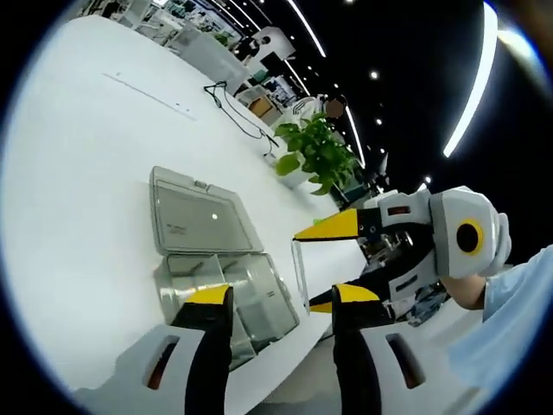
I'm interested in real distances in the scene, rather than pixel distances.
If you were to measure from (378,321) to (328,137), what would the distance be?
67.1 centimetres

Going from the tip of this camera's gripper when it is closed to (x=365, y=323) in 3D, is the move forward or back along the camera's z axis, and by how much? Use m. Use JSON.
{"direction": "back", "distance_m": 0.052}

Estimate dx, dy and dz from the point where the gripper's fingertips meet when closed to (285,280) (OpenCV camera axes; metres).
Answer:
(0.006, 0.087, 0.225)

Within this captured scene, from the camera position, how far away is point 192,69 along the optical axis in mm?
620

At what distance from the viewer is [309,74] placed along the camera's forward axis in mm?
4433

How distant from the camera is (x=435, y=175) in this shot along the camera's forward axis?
9.678ft

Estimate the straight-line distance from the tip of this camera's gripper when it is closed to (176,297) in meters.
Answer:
0.089

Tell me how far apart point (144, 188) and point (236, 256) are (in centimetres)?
15.1

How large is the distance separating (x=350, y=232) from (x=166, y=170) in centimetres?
22.0

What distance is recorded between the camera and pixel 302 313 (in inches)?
12.44

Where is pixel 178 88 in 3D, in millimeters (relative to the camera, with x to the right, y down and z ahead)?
(-315, -363, 407)

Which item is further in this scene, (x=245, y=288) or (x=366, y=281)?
(x=245, y=288)

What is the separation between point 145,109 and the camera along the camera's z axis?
24.7 cm

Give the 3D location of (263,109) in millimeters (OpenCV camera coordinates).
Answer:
(-428, -2335, 3922)

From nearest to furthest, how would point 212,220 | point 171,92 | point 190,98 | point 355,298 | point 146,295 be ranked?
point 355,298
point 146,295
point 212,220
point 171,92
point 190,98

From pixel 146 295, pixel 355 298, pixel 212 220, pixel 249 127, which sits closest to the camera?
pixel 355 298

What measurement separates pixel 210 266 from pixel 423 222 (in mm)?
212

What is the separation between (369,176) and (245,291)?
2.247 meters

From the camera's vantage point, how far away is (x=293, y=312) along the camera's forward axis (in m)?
0.222

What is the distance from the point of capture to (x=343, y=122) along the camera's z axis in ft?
15.780

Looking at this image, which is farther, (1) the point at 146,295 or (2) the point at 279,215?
(2) the point at 279,215

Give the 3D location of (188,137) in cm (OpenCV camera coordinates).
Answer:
(-19.6, -14.7, 33.4)

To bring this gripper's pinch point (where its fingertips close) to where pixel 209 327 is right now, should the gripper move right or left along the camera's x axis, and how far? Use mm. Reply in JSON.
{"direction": "left", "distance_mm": 35}

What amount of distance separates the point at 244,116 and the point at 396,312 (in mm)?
2814

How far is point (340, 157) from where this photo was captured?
0.625 metres

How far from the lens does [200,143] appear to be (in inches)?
14.45

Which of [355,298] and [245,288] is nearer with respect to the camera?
[355,298]
